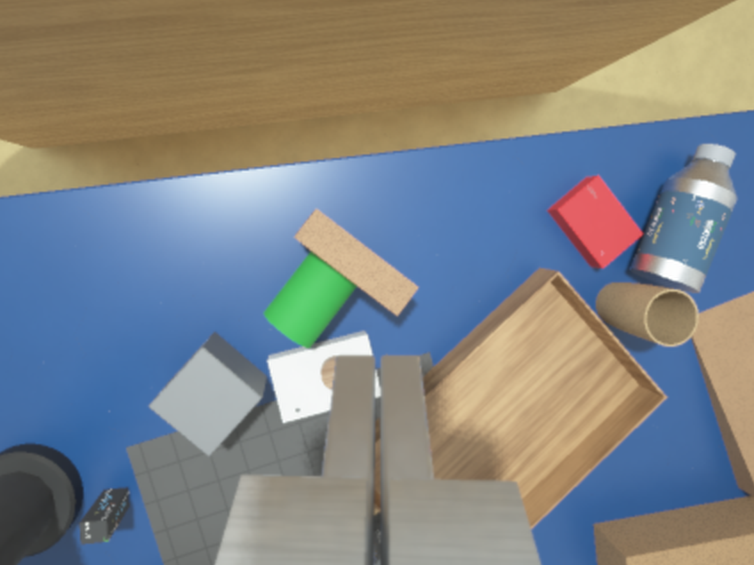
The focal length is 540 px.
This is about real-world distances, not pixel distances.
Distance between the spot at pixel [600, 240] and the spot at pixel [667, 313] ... 3 inches
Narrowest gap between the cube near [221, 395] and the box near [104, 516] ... 4 inches
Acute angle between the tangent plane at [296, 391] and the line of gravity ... 90 deg
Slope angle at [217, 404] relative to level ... 0 deg
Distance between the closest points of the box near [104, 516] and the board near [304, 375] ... 6 inches
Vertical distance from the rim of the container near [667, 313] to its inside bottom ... 3 inches
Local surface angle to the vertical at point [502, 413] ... 90 deg
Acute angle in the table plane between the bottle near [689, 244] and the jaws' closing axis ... 68 deg
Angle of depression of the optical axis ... 80 deg
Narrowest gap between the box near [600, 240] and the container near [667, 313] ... 1 inch
